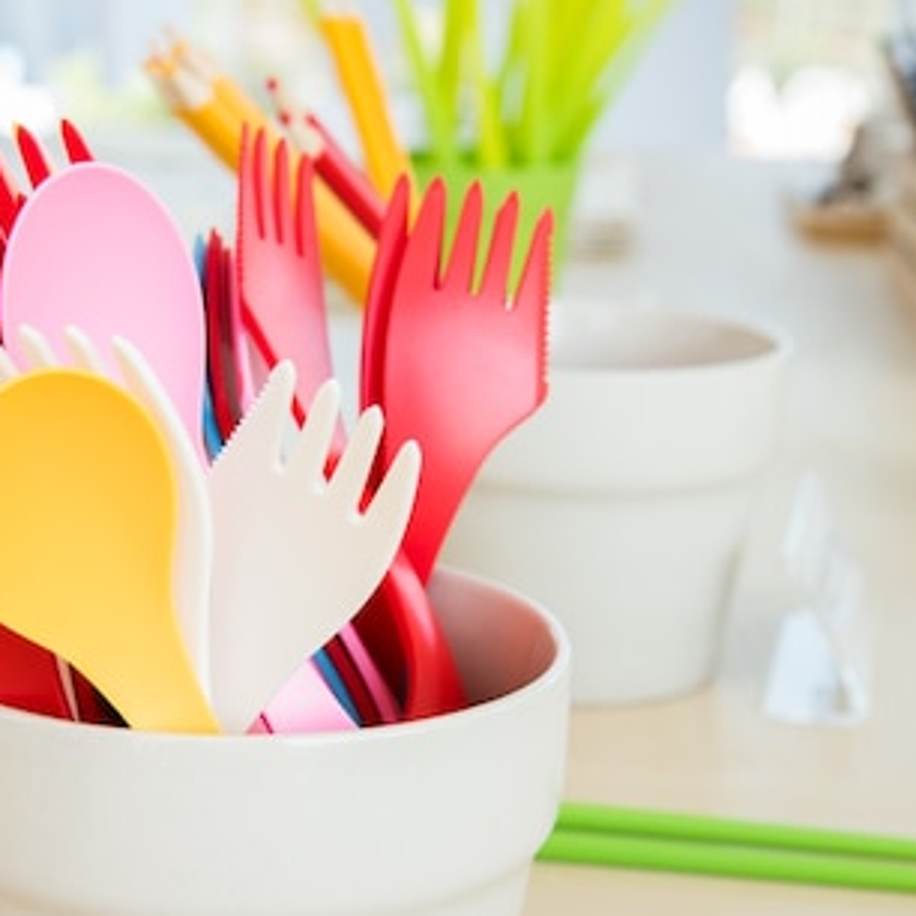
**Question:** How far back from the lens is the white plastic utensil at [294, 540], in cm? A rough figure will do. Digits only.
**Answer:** 65

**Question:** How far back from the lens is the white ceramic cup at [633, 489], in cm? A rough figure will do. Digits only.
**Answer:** 98

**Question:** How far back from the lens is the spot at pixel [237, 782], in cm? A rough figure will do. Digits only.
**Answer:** 65

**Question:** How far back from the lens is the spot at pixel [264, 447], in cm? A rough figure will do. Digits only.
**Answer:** 65

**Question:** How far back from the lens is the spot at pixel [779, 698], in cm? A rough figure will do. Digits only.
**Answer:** 102

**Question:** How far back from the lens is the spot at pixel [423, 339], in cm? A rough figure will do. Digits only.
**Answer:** 72

